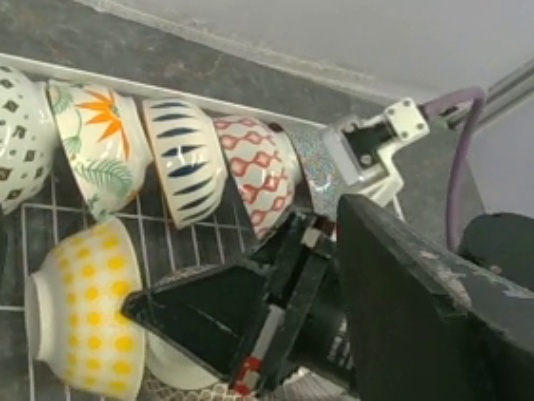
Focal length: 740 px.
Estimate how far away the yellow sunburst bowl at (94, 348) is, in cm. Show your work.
Real span ≈ 9.3 cm
Edges: (78, 235), (90, 390)
Span in pixels = √((90 − 78)² + (390 − 235)²) = 155 px
Distance = focal length × real span / span in pixels = 740 × 9.3 / 155 = 44.4 cm
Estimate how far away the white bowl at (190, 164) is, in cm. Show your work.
Real span ≈ 9.7 cm
Edges: (173, 99), (205, 217)
Span in pixels = √((205 − 173)² + (217 − 99)²) = 122 px
Distance = focal length × real span / span in pixels = 740 × 9.7 / 122 = 58.8 cm
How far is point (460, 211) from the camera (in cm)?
97.9
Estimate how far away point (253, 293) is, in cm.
40.0
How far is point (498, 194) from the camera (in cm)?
104.1
